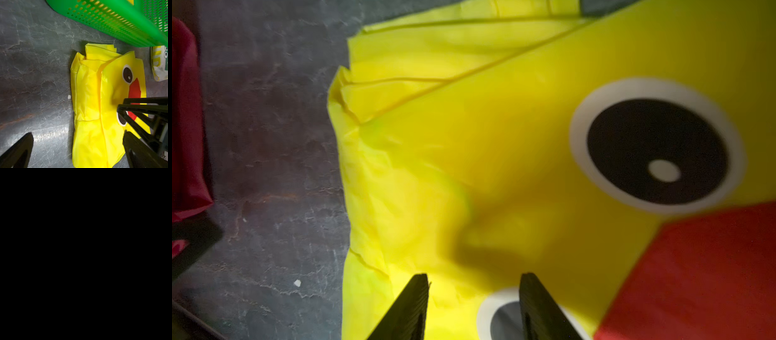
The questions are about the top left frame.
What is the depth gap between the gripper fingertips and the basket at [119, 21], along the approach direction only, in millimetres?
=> Along where the gripper points, the separation between its tips and the basket at [119, 21] is 109 mm.
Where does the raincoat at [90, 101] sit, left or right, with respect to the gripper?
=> To line up with the raincoat at [90, 101], the gripper must shift right.
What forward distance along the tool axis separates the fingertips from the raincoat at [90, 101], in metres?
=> Projected onto the approach axis, the distance from the fingertips to the raincoat at [90, 101] comes to 0.078 m.
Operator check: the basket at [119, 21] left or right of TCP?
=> Relative to the end effector, the basket at [119, 21] falls on the right.
